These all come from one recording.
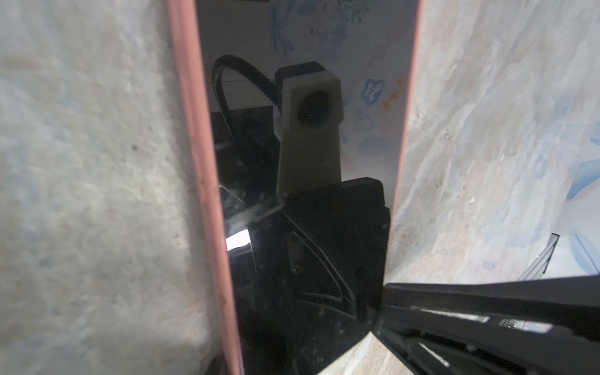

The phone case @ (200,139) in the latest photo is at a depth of 6.3 cm.
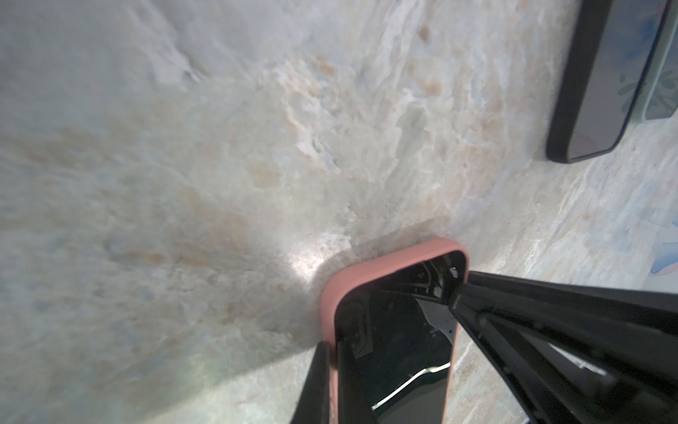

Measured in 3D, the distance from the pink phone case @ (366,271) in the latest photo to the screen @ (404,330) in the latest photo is 3.9 cm.
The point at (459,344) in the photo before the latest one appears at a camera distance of 10.3 cm.
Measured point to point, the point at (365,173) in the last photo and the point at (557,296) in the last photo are 8.9 cm apart.
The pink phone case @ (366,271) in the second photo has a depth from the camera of 9.3 cm.
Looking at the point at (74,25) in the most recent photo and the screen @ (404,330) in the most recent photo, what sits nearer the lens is the point at (74,25) in the most recent photo.
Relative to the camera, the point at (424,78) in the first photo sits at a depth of 12.9 cm.
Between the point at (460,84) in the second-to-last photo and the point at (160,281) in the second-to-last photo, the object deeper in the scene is the point at (460,84) in the second-to-last photo.
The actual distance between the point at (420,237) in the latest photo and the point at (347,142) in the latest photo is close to 5.8 cm.
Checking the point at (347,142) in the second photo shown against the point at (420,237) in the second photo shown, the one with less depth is the point at (347,142) in the second photo shown.
